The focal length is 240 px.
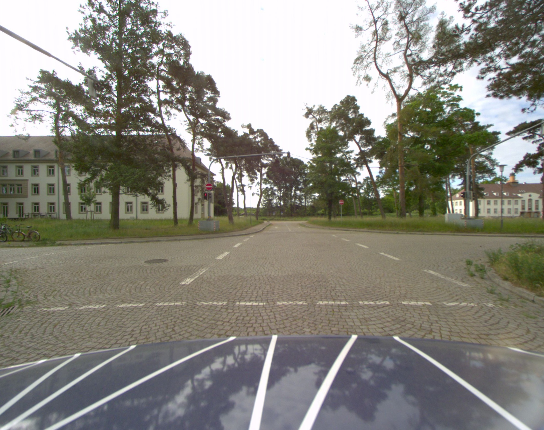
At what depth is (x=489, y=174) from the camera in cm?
5701

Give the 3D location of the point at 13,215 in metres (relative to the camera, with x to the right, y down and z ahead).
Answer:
(-48.63, 0.00, 45.29)

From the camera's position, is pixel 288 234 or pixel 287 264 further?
pixel 288 234

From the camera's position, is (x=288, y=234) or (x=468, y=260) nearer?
(x=468, y=260)

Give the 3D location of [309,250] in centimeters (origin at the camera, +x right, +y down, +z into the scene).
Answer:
(173, 164, 1086)

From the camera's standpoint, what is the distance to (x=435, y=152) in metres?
30.1

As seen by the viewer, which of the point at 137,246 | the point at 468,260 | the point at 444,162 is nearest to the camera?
the point at 468,260

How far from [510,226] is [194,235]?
2562cm

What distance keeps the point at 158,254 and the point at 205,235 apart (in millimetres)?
8498

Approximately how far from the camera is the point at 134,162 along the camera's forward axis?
19.1 meters

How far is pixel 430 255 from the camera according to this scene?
31.7ft

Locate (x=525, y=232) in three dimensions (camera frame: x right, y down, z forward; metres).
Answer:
(19.62, 1.34, 17.88)

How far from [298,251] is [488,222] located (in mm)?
19267

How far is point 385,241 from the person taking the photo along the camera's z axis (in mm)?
14871

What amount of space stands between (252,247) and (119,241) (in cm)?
912

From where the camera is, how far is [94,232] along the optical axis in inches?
652

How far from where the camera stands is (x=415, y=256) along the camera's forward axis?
953 cm

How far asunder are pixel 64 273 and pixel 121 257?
89.2 inches

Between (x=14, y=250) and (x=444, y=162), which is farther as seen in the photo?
(x=444, y=162)

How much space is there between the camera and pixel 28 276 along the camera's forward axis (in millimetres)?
7065

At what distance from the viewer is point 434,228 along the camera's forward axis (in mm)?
20809

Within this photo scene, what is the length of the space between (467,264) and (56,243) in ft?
63.0

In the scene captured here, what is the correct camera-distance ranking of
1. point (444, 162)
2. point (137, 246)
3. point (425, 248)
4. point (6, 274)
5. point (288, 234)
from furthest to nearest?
1. point (444, 162)
2. point (288, 234)
3. point (137, 246)
4. point (425, 248)
5. point (6, 274)
